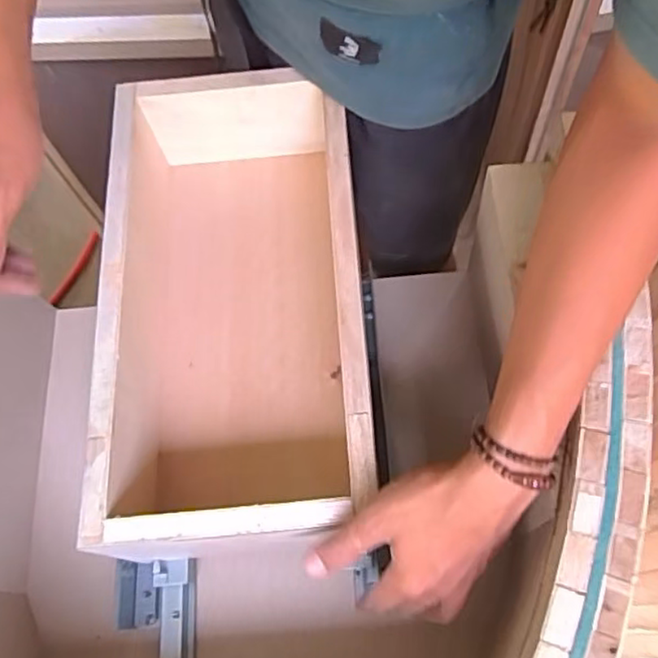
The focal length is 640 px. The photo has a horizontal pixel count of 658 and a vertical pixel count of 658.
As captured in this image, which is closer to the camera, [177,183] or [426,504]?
[426,504]

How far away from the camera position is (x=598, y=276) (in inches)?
13.29

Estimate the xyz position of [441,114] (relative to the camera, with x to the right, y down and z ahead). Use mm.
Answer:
(92, -174, 521)

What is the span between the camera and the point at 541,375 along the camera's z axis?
345 millimetres

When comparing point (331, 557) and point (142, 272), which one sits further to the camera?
point (142, 272)

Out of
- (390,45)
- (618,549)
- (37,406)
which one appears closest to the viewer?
(618,549)

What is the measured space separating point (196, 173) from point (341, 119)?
184mm

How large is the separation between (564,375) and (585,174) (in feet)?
0.361

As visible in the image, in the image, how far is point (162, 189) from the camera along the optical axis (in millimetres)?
659

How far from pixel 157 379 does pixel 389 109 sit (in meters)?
0.302

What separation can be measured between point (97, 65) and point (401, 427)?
0.505 metres

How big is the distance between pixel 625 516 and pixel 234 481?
305 millimetres

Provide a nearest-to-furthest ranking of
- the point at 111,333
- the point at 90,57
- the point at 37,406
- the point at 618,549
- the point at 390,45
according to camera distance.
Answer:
the point at 618,549 → the point at 390,45 → the point at 111,333 → the point at 37,406 → the point at 90,57

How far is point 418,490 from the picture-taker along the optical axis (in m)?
0.373

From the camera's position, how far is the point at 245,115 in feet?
2.033

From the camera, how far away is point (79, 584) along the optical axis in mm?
562

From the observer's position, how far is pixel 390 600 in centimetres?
41.6

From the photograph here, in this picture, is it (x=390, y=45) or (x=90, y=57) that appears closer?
(x=390, y=45)

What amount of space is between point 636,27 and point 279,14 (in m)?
0.308

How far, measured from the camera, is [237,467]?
0.537 meters

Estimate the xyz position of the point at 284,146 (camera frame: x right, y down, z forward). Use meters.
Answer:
(-0.044, -0.183, 0.654)

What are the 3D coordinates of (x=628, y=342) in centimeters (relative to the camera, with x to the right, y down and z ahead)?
(18.8, 0.8, 39.1)

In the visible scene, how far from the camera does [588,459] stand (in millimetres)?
362
